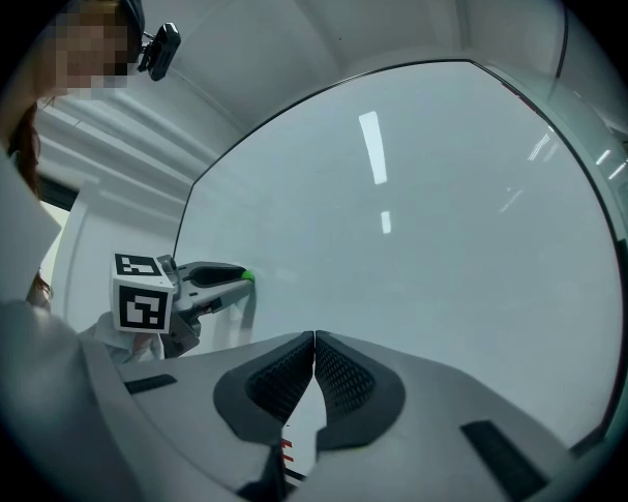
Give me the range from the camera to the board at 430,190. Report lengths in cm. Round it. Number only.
16
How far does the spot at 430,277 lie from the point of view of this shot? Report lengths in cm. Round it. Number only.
14
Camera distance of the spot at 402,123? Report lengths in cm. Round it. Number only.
20
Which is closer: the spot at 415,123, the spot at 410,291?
spot at 410,291
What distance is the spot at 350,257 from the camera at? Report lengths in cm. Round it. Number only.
19
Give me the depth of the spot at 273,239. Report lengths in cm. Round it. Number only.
26
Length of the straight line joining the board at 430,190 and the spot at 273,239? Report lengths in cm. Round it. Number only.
24
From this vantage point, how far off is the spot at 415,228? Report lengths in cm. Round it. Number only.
16
